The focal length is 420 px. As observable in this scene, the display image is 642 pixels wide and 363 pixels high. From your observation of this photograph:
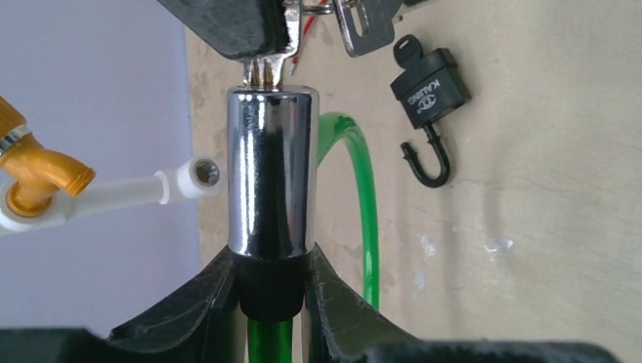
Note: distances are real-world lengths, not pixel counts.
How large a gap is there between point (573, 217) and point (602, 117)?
0.072m

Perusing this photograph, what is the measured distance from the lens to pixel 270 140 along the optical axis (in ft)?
0.318

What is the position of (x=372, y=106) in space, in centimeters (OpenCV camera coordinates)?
(5.1, -7.5, 42.7)

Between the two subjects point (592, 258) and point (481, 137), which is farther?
point (481, 137)

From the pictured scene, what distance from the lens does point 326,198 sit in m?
0.489

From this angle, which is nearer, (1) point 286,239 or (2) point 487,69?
(1) point 286,239

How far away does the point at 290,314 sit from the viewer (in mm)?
81

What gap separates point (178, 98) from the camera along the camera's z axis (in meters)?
0.722

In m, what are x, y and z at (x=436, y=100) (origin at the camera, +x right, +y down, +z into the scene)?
(0.094, -0.067, 0.347)

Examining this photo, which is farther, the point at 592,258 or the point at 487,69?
the point at 487,69

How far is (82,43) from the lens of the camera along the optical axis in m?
0.605

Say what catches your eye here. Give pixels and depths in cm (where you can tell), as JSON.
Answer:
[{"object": "chrome cylinder lock", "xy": [270, 169], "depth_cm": 9.8}, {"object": "green cable", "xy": [367, 195]}, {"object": "key blade", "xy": [266, 71], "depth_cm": 9.7}, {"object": "small black padlock", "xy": [430, 96], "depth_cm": 35.0}]

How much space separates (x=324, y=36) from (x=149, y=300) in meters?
0.541

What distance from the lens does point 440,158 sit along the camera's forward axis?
14.39 inches

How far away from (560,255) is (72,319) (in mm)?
665

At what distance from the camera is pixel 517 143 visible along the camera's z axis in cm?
33.2

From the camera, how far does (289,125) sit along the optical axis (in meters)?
0.097
